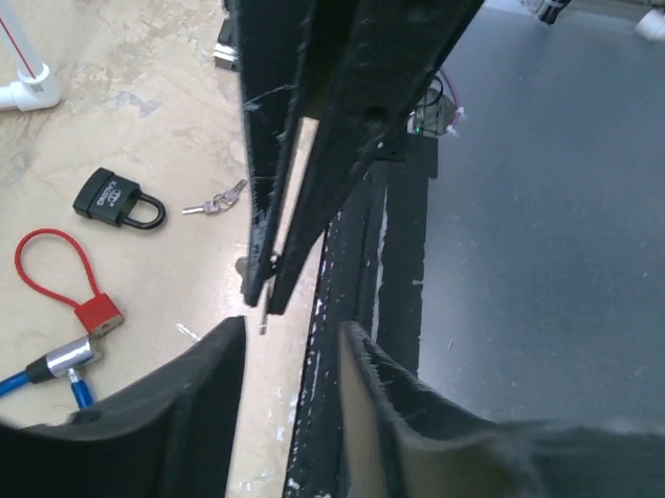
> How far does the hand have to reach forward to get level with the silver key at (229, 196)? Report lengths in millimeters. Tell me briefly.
315 millimeters.
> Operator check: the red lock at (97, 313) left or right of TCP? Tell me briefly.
It's left for the red lock at (97, 313).
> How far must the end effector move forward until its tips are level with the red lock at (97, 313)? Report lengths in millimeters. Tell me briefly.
About 161 millimeters, forward only.
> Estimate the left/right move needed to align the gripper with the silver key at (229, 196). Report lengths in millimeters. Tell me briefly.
About 90 millimeters left, I think.
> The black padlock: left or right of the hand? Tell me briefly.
Left.
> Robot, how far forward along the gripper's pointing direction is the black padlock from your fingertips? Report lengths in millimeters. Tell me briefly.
Estimated 285 millimeters.
